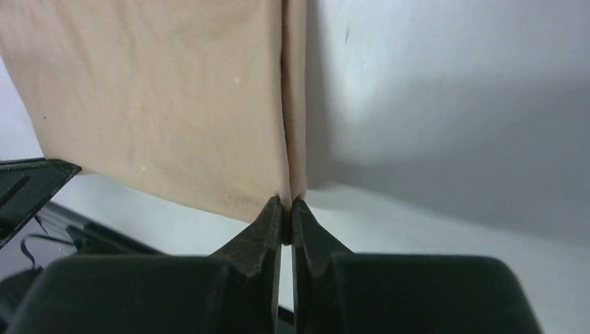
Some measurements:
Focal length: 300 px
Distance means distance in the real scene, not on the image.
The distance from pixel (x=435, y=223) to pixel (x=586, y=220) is 5.1 cm.
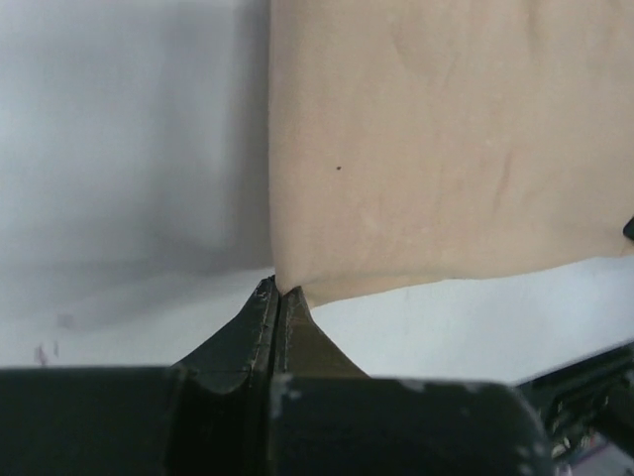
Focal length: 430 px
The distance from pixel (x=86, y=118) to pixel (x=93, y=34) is 2.3 cm.
